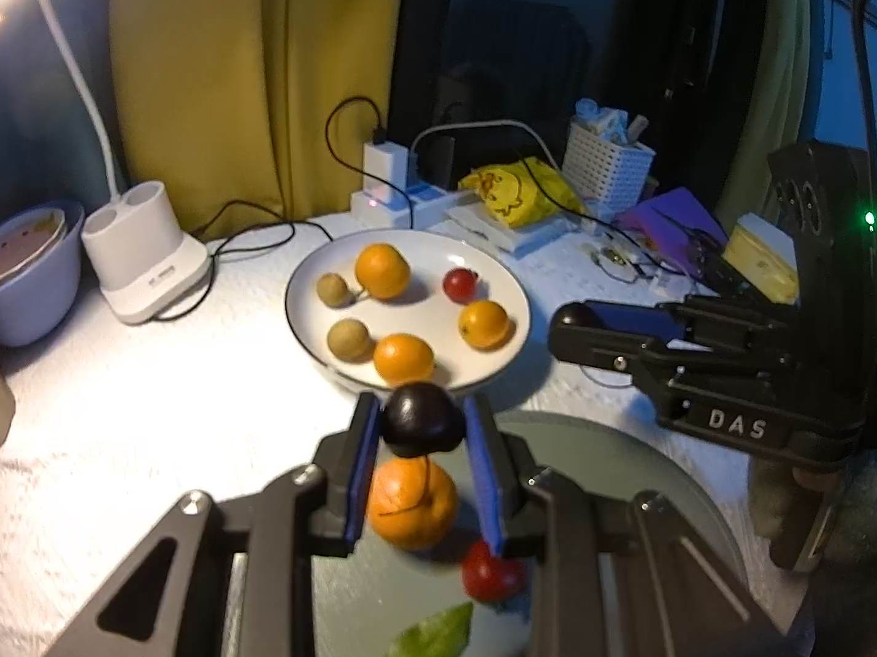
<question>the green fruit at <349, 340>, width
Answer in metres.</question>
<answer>About 0.027m.</answer>
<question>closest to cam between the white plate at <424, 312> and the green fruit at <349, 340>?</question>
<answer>The green fruit.</answer>
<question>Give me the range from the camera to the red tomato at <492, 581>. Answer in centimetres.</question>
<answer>About 12.8cm.</answer>
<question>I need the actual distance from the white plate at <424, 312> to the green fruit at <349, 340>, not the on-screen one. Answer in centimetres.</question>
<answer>About 7.6cm.</answer>
